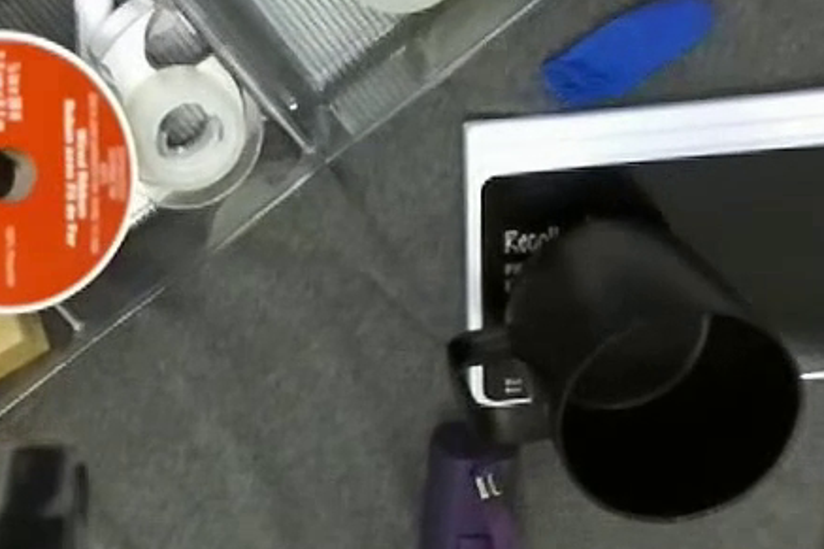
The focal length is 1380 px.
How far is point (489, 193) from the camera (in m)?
0.56
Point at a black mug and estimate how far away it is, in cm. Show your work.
Pixel: (666, 382)
Edge pixels: (563, 458), (724, 284)
Size in the image = √((724 − 563)² + (458 − 284)²) = 237 px
Real size ≈ 8.2 cm
Distance from the camera = focal length × real size / size in the image = 1380 × 8.2 / 237 = 47.7 cm
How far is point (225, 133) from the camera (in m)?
0.54
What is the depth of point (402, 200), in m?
0.57
